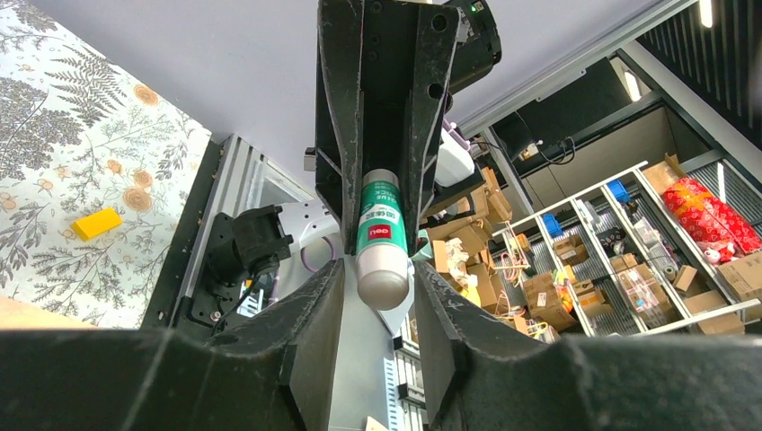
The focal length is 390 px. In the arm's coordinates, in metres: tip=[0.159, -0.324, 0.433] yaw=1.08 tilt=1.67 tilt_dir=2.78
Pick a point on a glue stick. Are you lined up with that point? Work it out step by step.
Glue stick: at (382, 242)
Where the gripper would land if lowered straight down: (377, 268)
Gap right in the image ≈ -0.010 m
Gap up in the image ≈ -0.001 m
Image right, in the arm's axes = (cos(yaw), sin(yaw)) = (cos(1.08), sin(1.08)) = (0.471, 0.882)
Image up, in the arm's axes = (-sin(yaw), cos(yaw)) = (-0.882, 0.471)
Move = gap right * image right + gap up * image up = -0.010 * (0.471, 0.882) + (-0.001) * (-0.882, 0.471) = (-0.004, -0.009) m
Target = tip + move = (0.159, -0.324) + (-0.004, -0.009) = (0.155, -0.333) m
Length of the move = sqrt((-0.004)^2 + (-0.009)^2) = 0.010 m
Lined up (within 0.02 m)? 0.010 < 0.02, so yes
